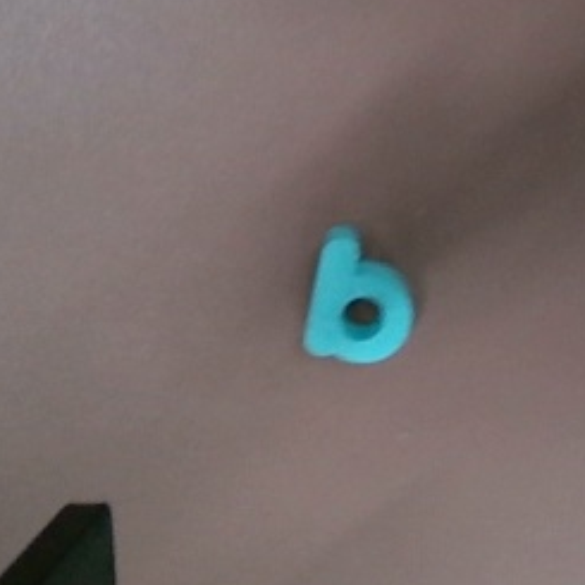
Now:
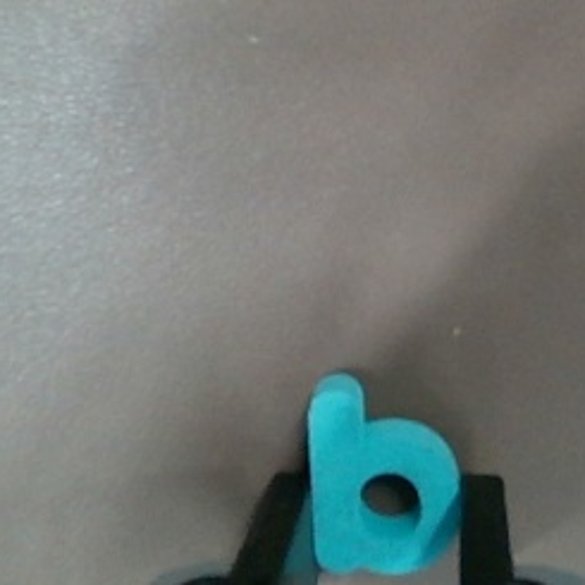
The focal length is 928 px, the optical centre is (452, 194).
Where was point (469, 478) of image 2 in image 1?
[418, 304]
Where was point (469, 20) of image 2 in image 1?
out of view
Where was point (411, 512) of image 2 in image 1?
[377, 323]
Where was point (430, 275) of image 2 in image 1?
[415, 163]
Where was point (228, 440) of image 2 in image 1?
[256, 253]
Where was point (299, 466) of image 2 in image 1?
[303, 278]
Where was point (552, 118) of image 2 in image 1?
[519, 69]
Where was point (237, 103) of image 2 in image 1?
[298, 23]
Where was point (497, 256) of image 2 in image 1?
[463, 158]
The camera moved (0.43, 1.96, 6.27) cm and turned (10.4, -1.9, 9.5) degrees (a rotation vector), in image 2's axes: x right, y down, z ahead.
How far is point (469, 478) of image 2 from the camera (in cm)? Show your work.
In image 1: (418, 304)
Lens distortion: small
Corrected for the turn = (418, 304) rotated by (-10.4, 1.9, -9.5) degrees = (482, 481)
Shift in x = 482 - 469 = 13 px
Pixels from centre = 482 - 452 = 30 px
Depth = (focal length * move right - pixels from centre * move ahead) / shift = (928 * 0.43 - 30 * 6.27) / 13 = (399.04 - 188.1) / 13 = 210.94 / 13 = 16.2 cm
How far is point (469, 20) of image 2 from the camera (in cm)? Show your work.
In image 1: out of view, so can't triangulate
Estimated depth ≈ 14.9 cm
